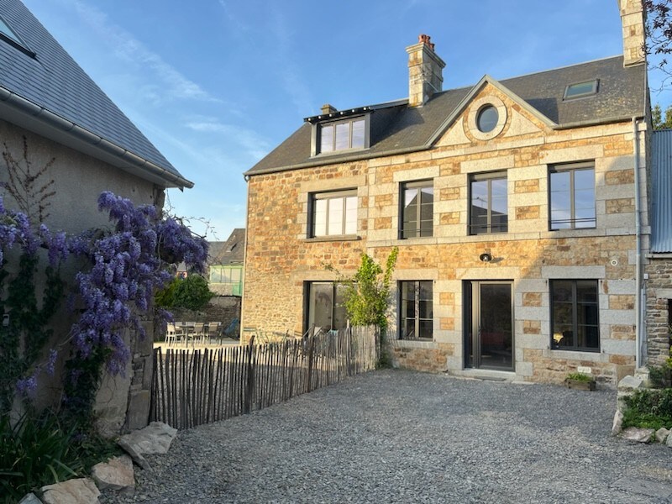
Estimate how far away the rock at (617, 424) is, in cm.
676.6
